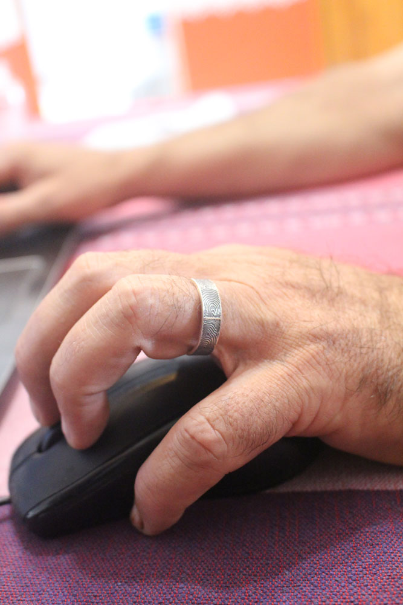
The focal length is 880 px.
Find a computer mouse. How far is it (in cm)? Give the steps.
Position in the image: (125, 448)
Opposite edges: (9, 486), (318, 440)
Size in the image = √((318 - 9)² + (486 - 440)²) = 312 px
Physical size ≈ 9.6 cm
Distance from the camera = focal length × physical size / size in the image = 880 × 9.6 / 312 = 27.1 cm
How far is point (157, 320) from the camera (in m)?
0.251
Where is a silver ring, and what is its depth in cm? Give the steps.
Position in the image: (208, 317)
Opposite edges: (206, 354), (209, 279)
Size in the image = √((209 - 206)² + (354 - 279)²) = 75 px
Physical size ≈ 2.2 cm
Distance from the camera = focal length × physical size / size in the image = 880 × 2.2 / 75 = 25.8 cm
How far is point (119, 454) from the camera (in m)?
0.266
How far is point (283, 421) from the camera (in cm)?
25.6
